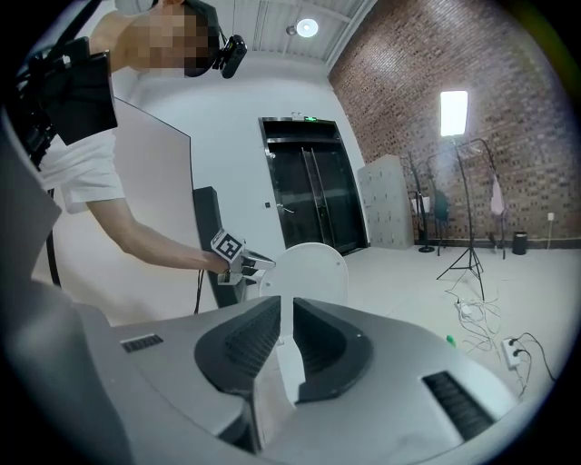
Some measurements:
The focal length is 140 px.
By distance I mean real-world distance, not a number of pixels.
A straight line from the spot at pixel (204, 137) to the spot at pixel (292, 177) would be 1.99 m long.
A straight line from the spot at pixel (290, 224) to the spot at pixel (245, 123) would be 2.33 m long.
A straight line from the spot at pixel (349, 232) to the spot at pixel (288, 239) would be 1.55 m long.
